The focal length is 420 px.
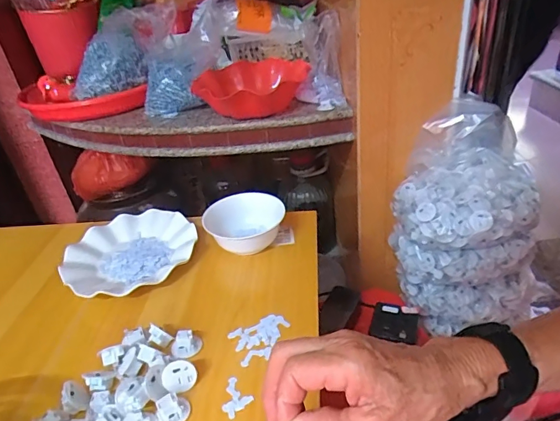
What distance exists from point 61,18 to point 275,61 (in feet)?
1.96

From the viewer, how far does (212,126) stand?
0.80 meters

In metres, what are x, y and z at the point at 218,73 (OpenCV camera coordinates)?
(-0.125, -0.278, 0.849)

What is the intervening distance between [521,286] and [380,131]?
1.234 ft

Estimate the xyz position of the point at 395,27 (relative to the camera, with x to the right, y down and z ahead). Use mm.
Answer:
(182, -288, 659)

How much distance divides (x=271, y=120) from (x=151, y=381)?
0.52 meters

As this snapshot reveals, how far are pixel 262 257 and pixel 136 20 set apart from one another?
54.4cm

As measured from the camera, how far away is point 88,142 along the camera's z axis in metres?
0.93

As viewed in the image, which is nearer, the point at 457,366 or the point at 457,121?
the point at 457,366

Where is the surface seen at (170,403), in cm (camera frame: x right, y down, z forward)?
(-10.3, 18.1, 39.3)

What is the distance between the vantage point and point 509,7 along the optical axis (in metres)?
0.66

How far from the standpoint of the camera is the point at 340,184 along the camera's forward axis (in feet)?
3.74

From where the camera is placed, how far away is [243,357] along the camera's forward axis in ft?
1.46

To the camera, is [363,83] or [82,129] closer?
[363,83]

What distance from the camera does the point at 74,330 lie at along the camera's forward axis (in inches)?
19.86

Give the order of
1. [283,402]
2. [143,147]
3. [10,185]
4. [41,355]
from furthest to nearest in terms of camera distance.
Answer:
1. [10,185]
2. [143,147]
3. [41,355]
4. [283,402]

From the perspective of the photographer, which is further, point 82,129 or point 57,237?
point 82,129

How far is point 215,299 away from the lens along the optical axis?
0.54 metres

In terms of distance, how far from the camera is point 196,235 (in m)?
0.61

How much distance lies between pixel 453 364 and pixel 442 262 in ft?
1.50

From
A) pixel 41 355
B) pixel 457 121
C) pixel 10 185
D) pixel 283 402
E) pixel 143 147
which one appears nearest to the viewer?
pixel 283 402

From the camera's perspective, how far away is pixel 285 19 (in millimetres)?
916

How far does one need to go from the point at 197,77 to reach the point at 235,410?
635mm
